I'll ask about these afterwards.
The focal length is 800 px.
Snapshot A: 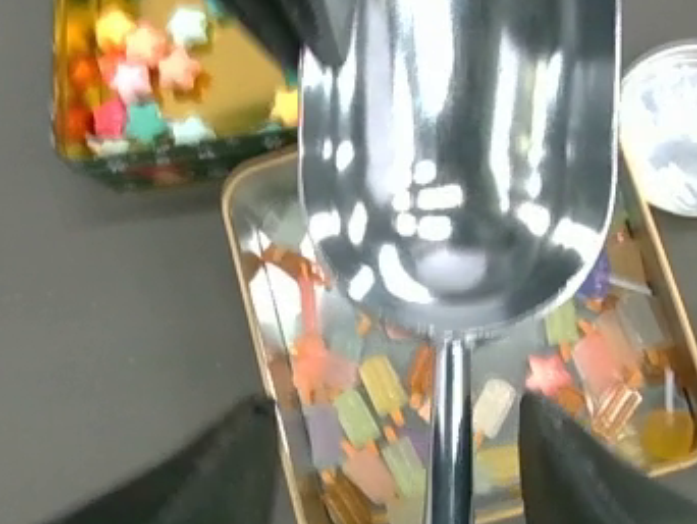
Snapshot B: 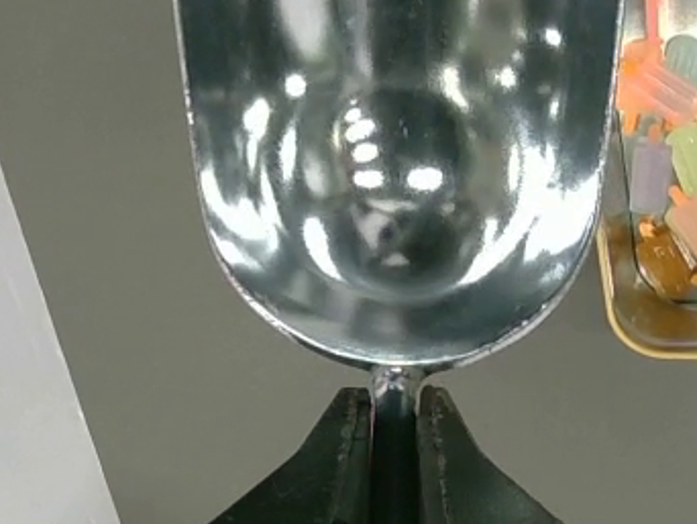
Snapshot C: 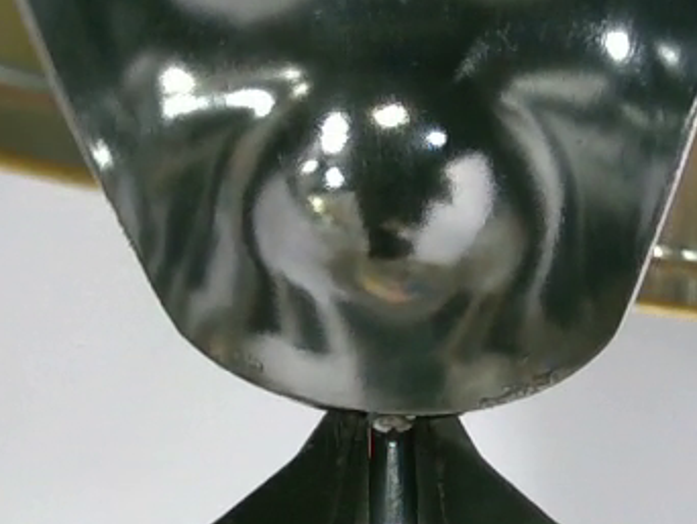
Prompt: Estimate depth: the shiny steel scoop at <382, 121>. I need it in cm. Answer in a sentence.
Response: Along the camera's viewing axis, the shiny steel scoop at <382, 121> is 8.3 centimeters out.

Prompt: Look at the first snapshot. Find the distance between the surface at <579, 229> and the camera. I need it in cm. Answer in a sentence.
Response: The camera sees the surface at <579, 229> at a depth of 14.4 centimeters.

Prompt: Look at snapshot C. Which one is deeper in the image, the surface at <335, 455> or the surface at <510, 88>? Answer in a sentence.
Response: Of the surface at <510, 88> and the surface at <335, 455>, the one with the larger depth is the surface at <335, 455>.

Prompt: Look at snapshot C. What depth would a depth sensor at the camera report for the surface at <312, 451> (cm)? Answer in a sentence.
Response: From the lens, the surface at <312, 451> is about 10.9 centimeters away.

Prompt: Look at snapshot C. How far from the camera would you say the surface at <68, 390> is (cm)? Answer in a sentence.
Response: The surface at <68, 390> is at a depth of 47.6 centimeters.

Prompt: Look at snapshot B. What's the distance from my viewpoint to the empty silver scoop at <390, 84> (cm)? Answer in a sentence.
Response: The distance from the camera to the empty silver scoop at <390, 84> is 11.6 centimeters.

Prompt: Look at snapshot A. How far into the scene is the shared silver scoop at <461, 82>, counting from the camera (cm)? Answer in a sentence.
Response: The z-distance from the camera to the shared silver scoop at <461, 82> is 15.2 centimeters.

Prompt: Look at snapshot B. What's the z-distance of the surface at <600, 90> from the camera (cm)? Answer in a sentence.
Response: The range from the camera to the surface at <600, 90> is 11.6 centimeters.

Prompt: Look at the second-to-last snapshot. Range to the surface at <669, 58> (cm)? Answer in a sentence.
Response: Measured from the camera, the surface at <669, 58> is 29.6 centimeters away.

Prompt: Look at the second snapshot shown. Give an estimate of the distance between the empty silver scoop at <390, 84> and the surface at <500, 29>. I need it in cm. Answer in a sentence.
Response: The estimated distance from the surface at <500, 29> to the empty silver scoop at <390, 84> is 1.7 centimeters.

